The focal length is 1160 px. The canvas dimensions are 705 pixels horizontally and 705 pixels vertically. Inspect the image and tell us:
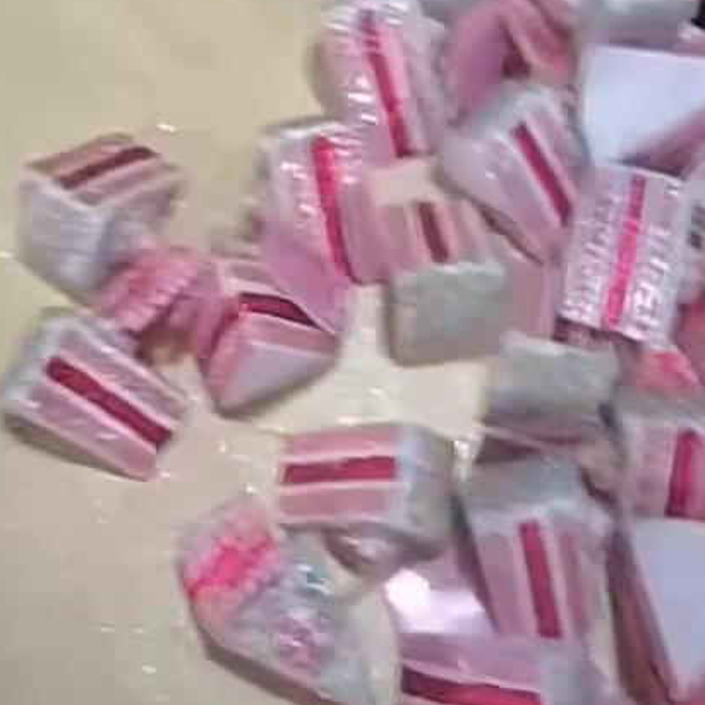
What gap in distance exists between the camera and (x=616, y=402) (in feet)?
1.887

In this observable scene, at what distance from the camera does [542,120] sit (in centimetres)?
60.8

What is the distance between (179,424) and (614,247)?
0.243 m

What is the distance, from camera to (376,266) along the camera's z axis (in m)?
0.630

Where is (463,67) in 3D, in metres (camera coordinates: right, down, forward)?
(0.060, -0.153, 0.634)

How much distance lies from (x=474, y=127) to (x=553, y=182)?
0.059 metres

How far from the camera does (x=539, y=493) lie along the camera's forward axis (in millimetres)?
548

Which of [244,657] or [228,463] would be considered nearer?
[244,657]

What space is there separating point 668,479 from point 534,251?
13.7 centimetres

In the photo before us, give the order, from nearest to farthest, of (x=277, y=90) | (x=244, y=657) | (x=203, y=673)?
1. (x=244, y=657)
2. (x=203, y=673)
3. (x=277, y=90)

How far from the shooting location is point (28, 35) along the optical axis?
2.303 ft

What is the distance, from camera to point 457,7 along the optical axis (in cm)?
62.9

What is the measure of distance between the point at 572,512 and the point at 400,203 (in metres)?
0.206

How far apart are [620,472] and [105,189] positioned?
297 mm

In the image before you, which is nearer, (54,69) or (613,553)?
(613,553)

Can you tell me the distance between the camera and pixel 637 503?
1.866 feet

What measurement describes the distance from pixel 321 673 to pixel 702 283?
272mm

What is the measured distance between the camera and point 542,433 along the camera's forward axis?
0.592m

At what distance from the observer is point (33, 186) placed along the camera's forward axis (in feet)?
1.900

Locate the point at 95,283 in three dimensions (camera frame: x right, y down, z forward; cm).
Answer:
(-13.7, -3.6, 61.5)

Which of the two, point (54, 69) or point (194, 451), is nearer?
point (194, 451)

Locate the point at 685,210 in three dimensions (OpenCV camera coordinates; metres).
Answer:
(0.169, -0.072, 0.596)

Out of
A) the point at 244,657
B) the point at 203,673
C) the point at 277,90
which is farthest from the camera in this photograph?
the point at 277,90
